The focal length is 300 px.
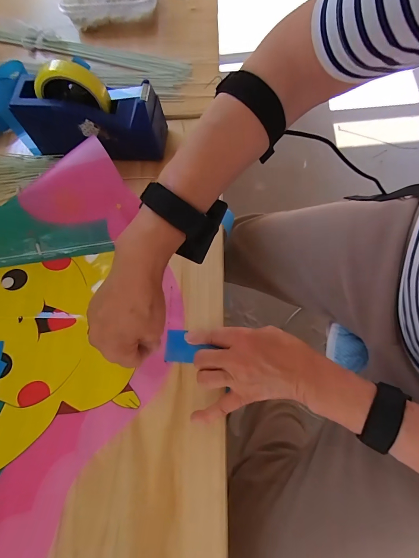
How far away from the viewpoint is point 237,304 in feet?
2.985

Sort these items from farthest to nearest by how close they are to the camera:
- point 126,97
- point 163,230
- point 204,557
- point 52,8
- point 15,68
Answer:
1. point 52,8
2. point 15,68
3. point 126,97
4. point 204,557
5. point 163,230

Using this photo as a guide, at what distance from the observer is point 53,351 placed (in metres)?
0.393

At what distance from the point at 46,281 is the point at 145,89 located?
0.301m

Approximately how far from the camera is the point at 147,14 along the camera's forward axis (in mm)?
553

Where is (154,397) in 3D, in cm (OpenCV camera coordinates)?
(-6.8, 14.7, 37.1)

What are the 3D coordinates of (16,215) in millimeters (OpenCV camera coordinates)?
(-264, -87, 406)

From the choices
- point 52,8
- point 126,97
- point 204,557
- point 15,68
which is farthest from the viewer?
point 52,8

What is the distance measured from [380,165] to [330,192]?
248mm

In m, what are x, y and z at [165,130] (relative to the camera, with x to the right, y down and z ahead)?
(-0.071, -0.240, 0.479)

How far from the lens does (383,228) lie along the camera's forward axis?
415mm

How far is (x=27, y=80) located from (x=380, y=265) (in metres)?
0.551

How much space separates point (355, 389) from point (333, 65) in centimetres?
27.7

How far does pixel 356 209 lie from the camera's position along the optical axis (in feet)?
1.517

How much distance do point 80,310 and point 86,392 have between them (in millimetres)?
105

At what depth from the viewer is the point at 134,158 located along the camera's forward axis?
477 mm

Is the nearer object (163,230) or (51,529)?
(163,230)

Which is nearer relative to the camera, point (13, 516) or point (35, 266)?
point (13, 516)

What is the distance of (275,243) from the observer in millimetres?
511

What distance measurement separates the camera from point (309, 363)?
0.318m

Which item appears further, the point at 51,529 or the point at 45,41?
the point at 45,41

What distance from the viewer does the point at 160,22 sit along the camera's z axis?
1.842 ft

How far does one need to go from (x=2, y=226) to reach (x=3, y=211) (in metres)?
0.022
